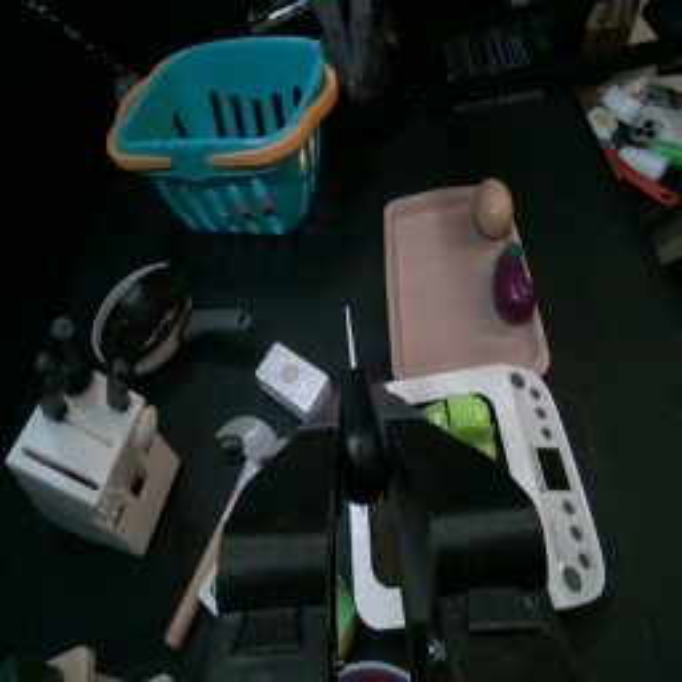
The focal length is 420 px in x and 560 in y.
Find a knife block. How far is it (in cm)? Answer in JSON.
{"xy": [81, 454], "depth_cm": 29.0}
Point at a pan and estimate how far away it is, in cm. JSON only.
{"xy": [150, 315], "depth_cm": 44.9}
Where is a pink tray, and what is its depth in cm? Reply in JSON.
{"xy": [427, 321], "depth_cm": 43.9}
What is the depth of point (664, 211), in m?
0.68
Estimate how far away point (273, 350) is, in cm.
42.9
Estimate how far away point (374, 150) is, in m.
0.60
